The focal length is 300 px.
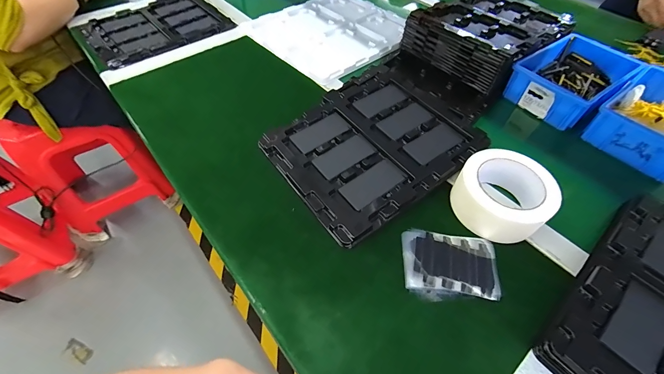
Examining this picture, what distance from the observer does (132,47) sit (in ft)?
2.111

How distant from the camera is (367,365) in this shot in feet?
0.970

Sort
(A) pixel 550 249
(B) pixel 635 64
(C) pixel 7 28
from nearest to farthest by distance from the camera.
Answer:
(A) pixel 550 249 → (B) pixel 635 64 → (C) pixel 7 28

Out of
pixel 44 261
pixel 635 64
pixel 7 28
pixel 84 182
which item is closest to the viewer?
pixel 635 64

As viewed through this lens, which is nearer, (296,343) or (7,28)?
(296,343)

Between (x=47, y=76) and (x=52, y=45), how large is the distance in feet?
0.278

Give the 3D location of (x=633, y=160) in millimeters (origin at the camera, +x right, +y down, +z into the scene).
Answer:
(461, -41, 462)

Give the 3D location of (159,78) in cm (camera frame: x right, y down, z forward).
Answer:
(-33.6, -21.1, 58.9)

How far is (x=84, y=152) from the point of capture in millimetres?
1311

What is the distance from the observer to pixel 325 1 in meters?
0.803

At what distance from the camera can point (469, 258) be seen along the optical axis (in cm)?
35.9

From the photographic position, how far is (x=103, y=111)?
0.870 m

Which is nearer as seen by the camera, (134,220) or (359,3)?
(359,3)

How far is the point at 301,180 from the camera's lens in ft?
1.370

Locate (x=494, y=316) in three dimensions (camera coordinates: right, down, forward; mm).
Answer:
(174, 139, 324)

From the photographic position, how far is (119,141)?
3.210ft

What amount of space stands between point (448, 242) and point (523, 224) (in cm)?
8.4

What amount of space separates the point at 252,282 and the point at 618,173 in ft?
1.937

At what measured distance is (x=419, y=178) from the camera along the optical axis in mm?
409

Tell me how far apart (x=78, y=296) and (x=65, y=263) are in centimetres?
14.6

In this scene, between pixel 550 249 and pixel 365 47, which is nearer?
pixel 550 249

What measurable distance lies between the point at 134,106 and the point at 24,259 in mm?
904

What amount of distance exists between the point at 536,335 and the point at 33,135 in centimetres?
125.9
